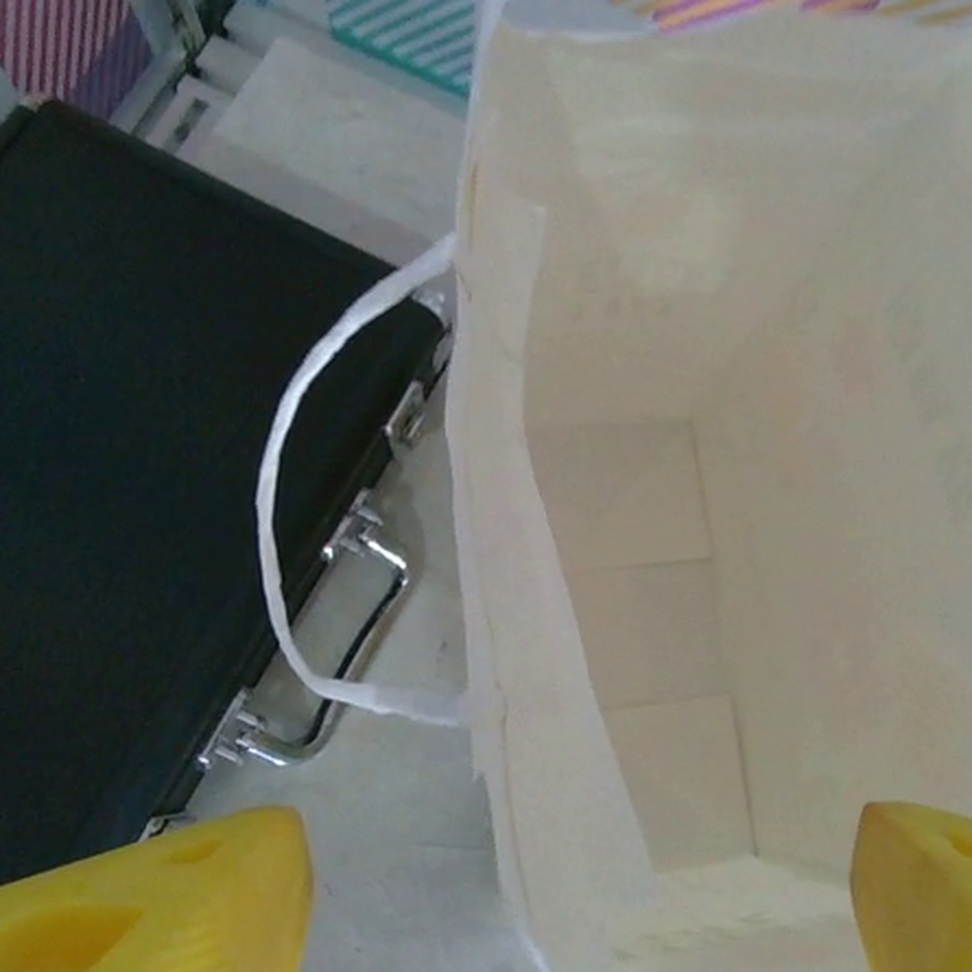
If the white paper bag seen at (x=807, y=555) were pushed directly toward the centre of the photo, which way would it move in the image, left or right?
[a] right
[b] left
b
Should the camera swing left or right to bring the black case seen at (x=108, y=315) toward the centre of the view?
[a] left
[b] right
a
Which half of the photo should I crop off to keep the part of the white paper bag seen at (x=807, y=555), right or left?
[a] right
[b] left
b
